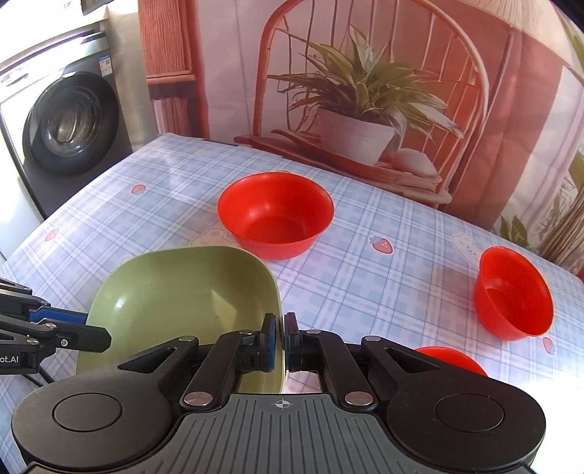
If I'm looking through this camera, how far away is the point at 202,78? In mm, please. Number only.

479

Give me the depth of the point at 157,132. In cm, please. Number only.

64.3

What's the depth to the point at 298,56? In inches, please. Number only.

15.1

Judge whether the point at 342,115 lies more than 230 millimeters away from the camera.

Yes

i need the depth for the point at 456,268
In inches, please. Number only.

11.3

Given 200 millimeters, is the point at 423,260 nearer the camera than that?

No

